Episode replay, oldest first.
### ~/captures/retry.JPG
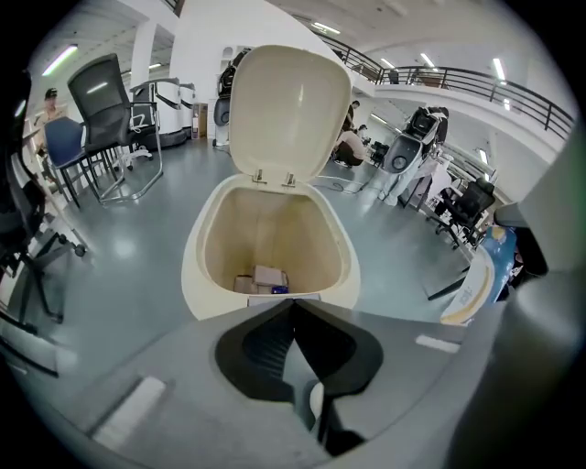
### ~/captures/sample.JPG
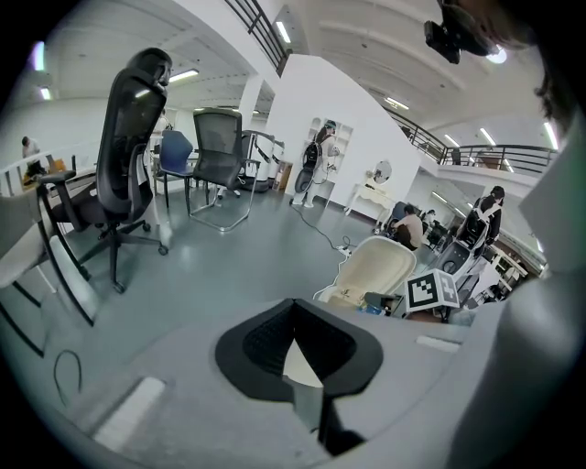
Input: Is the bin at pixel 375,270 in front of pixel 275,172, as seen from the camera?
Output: Yes
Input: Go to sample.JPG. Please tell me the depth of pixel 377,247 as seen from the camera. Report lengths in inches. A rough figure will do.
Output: About 13 inches.
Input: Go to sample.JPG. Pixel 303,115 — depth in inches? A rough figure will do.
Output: Close to 104 inches.
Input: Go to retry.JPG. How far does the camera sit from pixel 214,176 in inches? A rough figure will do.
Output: The depth is 42 inches.
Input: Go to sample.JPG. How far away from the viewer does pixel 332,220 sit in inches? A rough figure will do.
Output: Close to 93 inches.
